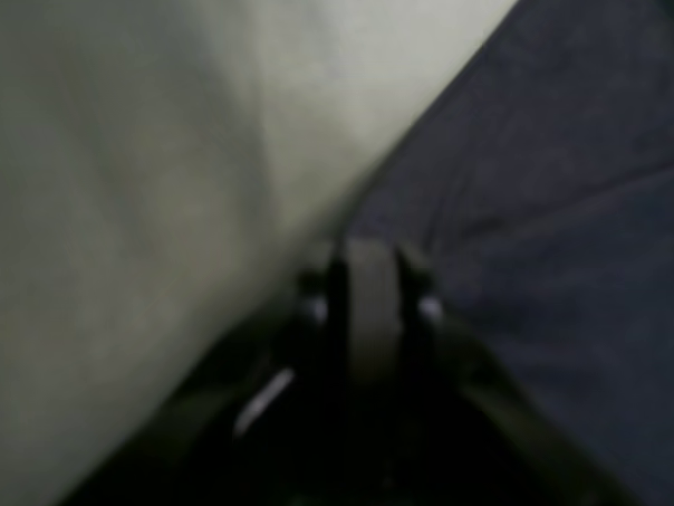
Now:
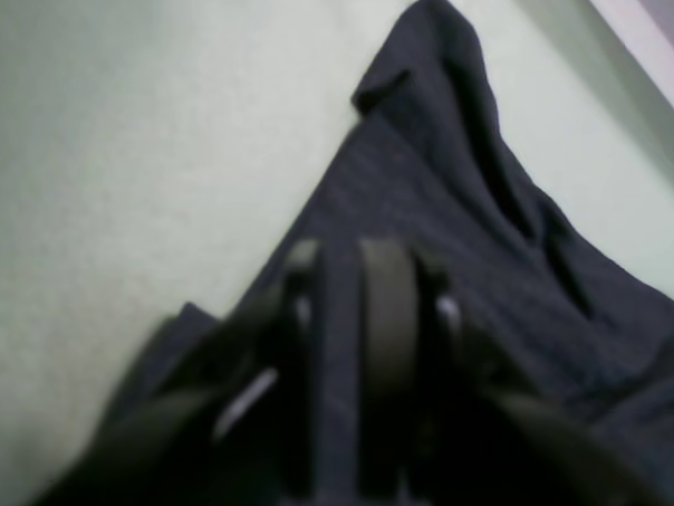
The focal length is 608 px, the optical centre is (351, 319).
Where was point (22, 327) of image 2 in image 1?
[368, 15]
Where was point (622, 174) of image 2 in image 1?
out of view
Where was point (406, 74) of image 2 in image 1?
out of view
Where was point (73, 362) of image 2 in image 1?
[398, 43]
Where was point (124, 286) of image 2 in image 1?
out of view
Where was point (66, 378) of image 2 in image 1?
[395, 53]
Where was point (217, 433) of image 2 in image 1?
on the gripper
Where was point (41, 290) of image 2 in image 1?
out of view
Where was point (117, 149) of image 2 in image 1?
out of view
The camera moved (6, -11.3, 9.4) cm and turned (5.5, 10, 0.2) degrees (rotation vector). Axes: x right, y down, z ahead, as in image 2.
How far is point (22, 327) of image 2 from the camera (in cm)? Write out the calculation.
Same point in image 1: (368, 15)
Lens distortion: small
With the camera's turn undone = (368, 15) rotated by (-5.5, -10, -0.2) degrees = (262, 82)
Shift in y = 82 - 327 = -245 px
Pixels from centre = 82 - 319 = -237 px
Depth = (focal length · move down - pixels from centre · move ahead) / shift = (608 · (-11.3) - (-237) · 9.4) / (-245) = (-6870.4 - (-2227.8)) / (-245) = -4642.6 / (-245) = 18.9 cm
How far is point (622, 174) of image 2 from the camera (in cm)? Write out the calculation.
Same point in image 1: out of view, so can't triangulate
Estimated depth ≈ 40.9 cm
